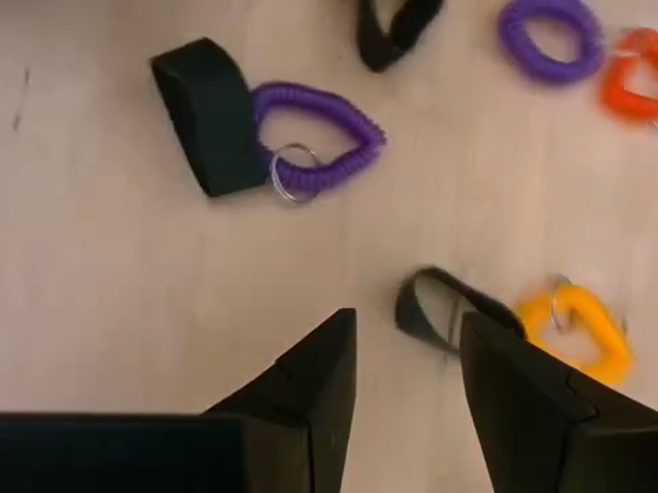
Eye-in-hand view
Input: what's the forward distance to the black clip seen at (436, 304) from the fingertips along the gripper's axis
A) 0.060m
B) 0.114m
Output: A) 0.060m
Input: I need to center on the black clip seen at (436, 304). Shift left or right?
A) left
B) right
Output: B) right
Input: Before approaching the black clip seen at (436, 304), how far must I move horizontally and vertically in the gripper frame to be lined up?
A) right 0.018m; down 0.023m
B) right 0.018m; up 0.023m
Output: A) right 0.018m; down 0.023m
